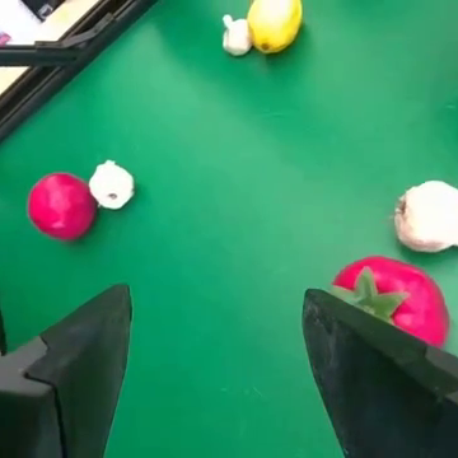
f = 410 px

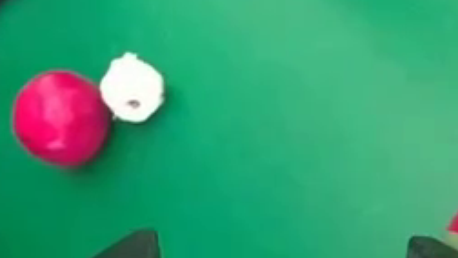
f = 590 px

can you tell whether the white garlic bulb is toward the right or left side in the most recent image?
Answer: left
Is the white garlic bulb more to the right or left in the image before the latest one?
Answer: left
